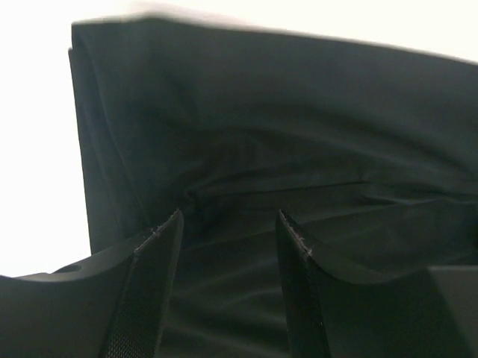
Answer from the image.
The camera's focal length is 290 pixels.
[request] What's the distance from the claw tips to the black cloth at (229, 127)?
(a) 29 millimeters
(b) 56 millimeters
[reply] (b)
